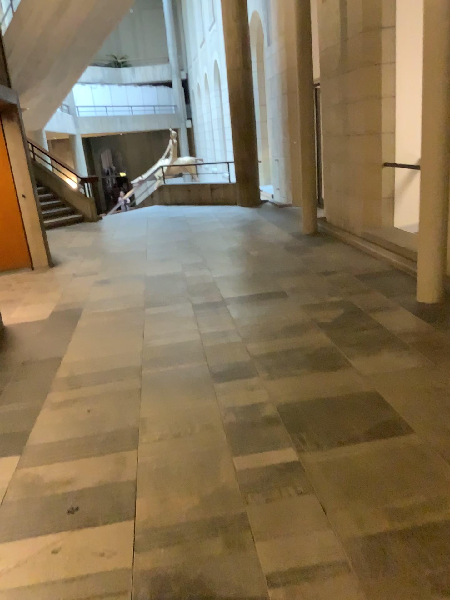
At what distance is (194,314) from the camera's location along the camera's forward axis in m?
4.34

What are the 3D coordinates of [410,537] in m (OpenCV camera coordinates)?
(0.68, 0.89, 1.84)

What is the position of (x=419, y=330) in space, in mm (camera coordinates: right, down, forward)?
(1405, 266, 3604)

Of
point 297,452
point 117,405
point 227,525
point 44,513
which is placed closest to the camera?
point 227,525

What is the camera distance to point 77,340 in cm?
407

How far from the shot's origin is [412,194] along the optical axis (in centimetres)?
432

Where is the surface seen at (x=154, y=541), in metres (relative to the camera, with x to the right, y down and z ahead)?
(-0.27, 0.95, 1.93)

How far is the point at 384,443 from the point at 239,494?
2.48 ft

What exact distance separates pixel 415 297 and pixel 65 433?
2.91m

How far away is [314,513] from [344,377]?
3.89ft

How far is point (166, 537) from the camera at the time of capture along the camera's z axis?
1.95 m

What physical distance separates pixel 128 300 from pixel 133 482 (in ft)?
9.28

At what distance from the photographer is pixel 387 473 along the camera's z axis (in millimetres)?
2180

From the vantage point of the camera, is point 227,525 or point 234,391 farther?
point 234,391

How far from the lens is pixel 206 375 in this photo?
324 centimetres

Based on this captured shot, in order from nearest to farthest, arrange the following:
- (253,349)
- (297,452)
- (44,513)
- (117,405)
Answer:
(44,513), (297,452), (117,405), (253,349)

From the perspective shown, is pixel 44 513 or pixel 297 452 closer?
pixel 44 513

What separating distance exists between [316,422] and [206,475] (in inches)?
26.3

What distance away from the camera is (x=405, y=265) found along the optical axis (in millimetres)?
4715

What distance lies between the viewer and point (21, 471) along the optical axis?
2434 mm

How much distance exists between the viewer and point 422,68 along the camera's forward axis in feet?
12.4

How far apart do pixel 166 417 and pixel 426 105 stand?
9.53 ft
